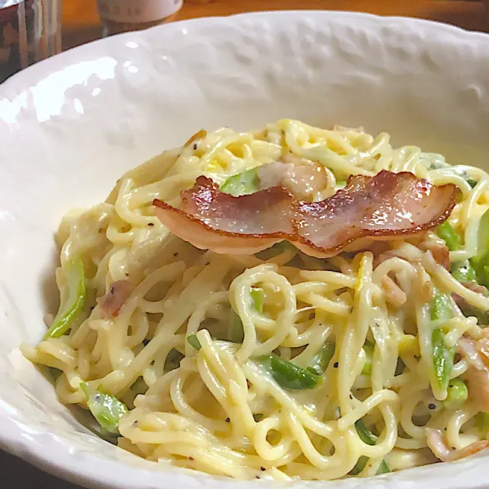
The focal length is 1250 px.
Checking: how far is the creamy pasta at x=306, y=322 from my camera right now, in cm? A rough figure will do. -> 42 cm.
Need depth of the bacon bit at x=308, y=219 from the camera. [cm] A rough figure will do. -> 41 cm.
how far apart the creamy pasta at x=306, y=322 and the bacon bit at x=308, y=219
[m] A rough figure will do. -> 0.04 m.
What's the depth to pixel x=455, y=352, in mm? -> 411 mm.
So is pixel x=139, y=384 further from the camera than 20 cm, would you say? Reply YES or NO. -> YES.
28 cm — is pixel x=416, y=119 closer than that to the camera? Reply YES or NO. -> NO.
